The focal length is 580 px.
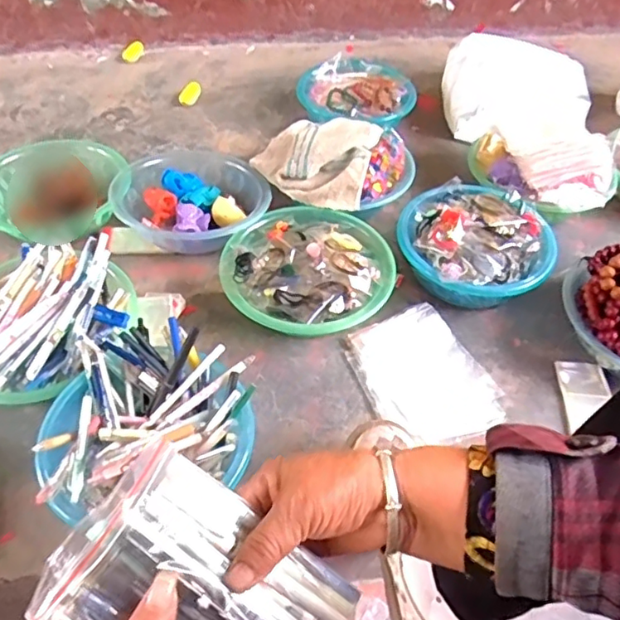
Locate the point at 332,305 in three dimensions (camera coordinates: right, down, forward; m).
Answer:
(0.030, -0.006, 0.772)

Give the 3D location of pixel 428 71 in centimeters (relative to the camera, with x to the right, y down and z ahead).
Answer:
(28.9, -57.9, 141.3)

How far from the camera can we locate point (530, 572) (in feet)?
1.060

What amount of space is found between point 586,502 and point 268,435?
45.2 cm

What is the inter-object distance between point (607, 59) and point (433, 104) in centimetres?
61.2

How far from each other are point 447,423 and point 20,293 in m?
0.543

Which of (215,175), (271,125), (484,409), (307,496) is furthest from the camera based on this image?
(271,125)

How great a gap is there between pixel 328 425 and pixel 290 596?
38.8 centimetres

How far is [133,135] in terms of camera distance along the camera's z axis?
1161 millimetres

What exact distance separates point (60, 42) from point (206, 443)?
1.186 metres

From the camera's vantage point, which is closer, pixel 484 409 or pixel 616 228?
pixel 484 409

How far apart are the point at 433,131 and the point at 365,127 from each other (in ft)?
0.851

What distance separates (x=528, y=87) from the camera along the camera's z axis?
1.126 meters

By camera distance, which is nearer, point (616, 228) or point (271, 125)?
point (616, 228)

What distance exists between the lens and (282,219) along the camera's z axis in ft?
2.889

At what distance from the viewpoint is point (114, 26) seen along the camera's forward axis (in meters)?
1.365

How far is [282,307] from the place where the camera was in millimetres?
772

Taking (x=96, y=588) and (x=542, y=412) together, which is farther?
(x=542, y=412)

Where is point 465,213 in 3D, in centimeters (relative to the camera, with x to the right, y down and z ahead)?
(23.1, -14.3, 86.3)

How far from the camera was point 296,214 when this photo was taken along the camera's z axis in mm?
883

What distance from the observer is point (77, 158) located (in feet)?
3.216

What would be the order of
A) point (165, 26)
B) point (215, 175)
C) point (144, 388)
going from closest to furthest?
point (144, 388) < point (215, 175) < point (165, 26)

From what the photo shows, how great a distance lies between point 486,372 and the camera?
0.785 m
